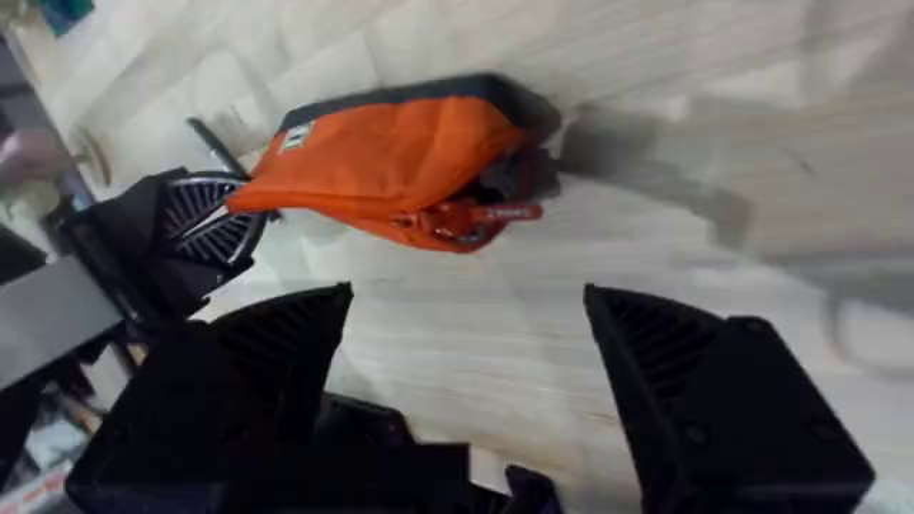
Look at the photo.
Operator: Quick question, how long is the bag seen at x=404, y=159?
A) 198 mm
B) 107 mm
Robot: A
Operator: Guess how far the bag seen at x=404, y=159 is from the lens.
A) 273 mm
B) 475 mm
Robot: A
